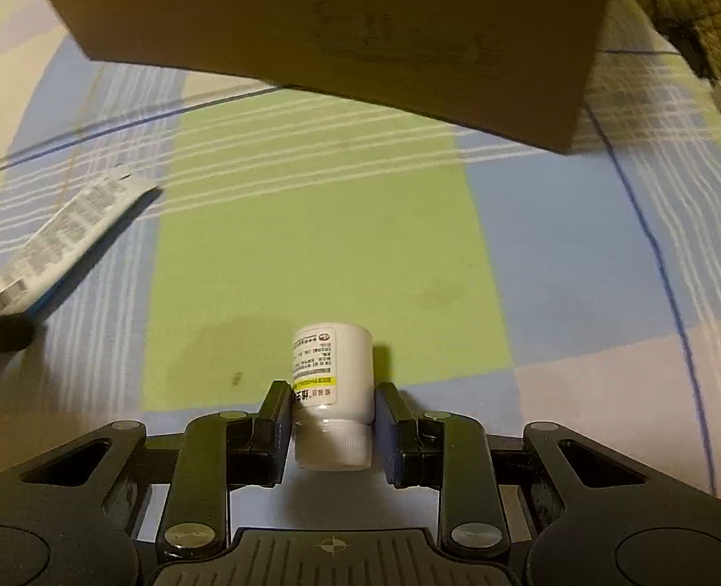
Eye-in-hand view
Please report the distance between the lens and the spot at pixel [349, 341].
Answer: 14.3 cm
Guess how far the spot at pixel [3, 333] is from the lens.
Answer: 18.1 cm
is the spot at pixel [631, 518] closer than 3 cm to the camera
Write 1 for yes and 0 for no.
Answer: 0
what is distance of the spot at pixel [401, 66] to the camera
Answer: 20.7 cm
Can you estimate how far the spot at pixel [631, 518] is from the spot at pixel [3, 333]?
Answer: 23.8 cm
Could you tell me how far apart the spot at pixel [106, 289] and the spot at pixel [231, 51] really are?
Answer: 14.5 cm
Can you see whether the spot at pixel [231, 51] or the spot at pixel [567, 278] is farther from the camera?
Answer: the spot at pixel [231, 51]
